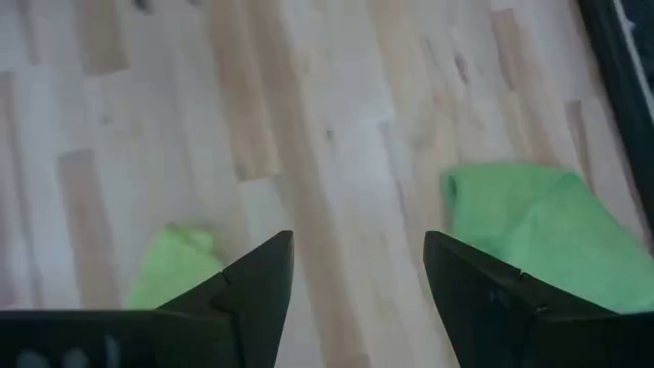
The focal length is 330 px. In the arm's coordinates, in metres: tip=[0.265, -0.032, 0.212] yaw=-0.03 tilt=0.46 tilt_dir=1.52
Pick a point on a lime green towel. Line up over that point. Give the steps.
Lime green towel: at (180, 264)
Where the gripper would land: (336, 227)
Gap right in the picture ≈ -0.143 m
Gap up in the picture ≈ -0.033 m
Picture right, in the arm's axes = (cos(yaw), sin(yaw)) = (cos(-0.03), sin(-0.03)) = (1.000, -0.030)
Picture up, in the arm's axes = (-sin(yaw), cos(yaw)) = (0.030, 1.000)
Move = gap right * picture right + gap up * picture up = -0.143 * (1.000, -0.030) + (-0.033) * (0.030, 1.000) = (-0.144, -0.029) m
Target = tip + move = (0.265, -0.032) + (-0.144, -0.029) = (0.121, -0.061) m
Distance to move = sqrt((-0.144)^2 + (-0.029)^2) = 0.147 m
Lined up already (within 0.02 m)? 0.147 >= 0.02, so no
